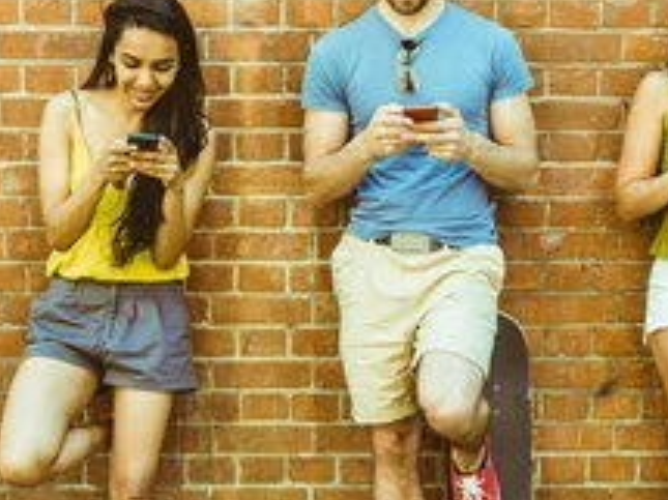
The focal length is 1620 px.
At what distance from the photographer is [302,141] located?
15.9ft

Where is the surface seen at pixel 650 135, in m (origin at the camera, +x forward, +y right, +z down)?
(4.61, 0.91, -0.33)

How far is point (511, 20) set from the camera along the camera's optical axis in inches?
188

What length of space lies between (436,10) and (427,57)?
153 mm

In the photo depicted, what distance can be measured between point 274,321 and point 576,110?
111 centimetres

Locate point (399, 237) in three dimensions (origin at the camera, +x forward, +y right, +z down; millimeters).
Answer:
(4563, 185, -35)

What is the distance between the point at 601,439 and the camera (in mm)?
4924

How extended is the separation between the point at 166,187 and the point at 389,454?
1000 mm

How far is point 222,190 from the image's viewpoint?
4.86 metres

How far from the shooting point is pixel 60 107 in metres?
4.62

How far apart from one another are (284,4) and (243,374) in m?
1.11

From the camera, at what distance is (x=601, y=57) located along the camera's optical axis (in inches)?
189

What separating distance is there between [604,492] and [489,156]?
1206 millimetres

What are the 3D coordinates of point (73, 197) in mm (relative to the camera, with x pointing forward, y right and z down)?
(4481, -712, -143)

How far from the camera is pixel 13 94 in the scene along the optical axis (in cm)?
484

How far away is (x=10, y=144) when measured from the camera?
486 cm

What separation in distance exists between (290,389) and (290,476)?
0.27 meters

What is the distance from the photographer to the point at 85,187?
444cm
